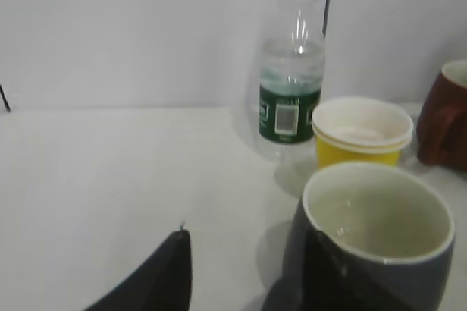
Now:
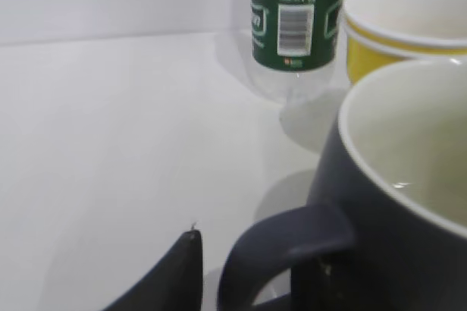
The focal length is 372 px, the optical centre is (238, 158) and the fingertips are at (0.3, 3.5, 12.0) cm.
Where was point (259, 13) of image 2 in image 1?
[264, 106]
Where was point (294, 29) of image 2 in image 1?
[286, 119]
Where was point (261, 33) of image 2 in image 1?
[265, 119]
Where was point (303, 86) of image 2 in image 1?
[292, 153]
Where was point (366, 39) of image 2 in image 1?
[322, 137]
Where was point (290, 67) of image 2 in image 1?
[283, 141]
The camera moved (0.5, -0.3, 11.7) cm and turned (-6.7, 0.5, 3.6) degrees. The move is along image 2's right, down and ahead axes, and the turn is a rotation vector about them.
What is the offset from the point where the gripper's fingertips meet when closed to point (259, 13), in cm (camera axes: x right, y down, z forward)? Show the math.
Same point in image 1: (264, 106)
Lens distortion: small
With the camera's turn undone = (264, 106) rotated by (6.7, -0.5, -3.6) degrees = (257, 59)
Disparity in y = 59 - 13 = 46 px
Pixels from centre = 59 - 158 = -99 px
Depth = (focal length * move down - pixels from centre * move ahead) / disparity = (372 * (-0.3) - (-99) * 11.7) / 46 = (-111.6 - (-1158.3)) / 46 = 1046.7 / 46 = 22.8 cm
Right of the camera = (x - centre x) * depth / focal length = (259 - 238) * 22.8 / 372 = 1.3 cm
Down from the camera = (y - centre y) * depth / focal length = (13 - 158) * 22.8 / 372 = -8.9 cm
Offset = (right, down, depth) - fingertips = (1.3, -8.9, 22.8) - (0.3, 3.5, 12.0) = (1.0, -12.4, 10.8) cm
If I closed now, would that point be between the fingertips? no
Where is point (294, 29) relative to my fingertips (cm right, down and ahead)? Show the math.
Same point in image 1: (286, 119)
Lens distortion: small
With the camera's turn undone = (286, 119) rotated by (6.7, -0.5, -3.6) degrees = (280, 71)
Disparity in y = 71 - 29 = 42 px
Pixels from centre = 71 - 158 = -87 px
Depth = (focal length * move down - pixels from centre * move ahead) / disparity = (372 * (-0.3) - (-87) * 11.7) / 42 = (-111.6 - (-1017.9)) / 42 = 906.3 / 42 = 21.6 cm
Right of the camera = (x - centre x) * depth / focal length = (294 - 238) * 21.6 / 372 = 3.3 cm
Down from the camera = (y - centre y) * depth / focal length = (29 - 158) * 21.6 / 372 = -7.5 cm
Offset = (right, down, depth) - fingertips = (3.3, -7.5, 21.6) - (0.3, 3.5, 12.0) = (3.0, -11.0, 9.6) cm
If I closed now, would that point be between the fingertips? no
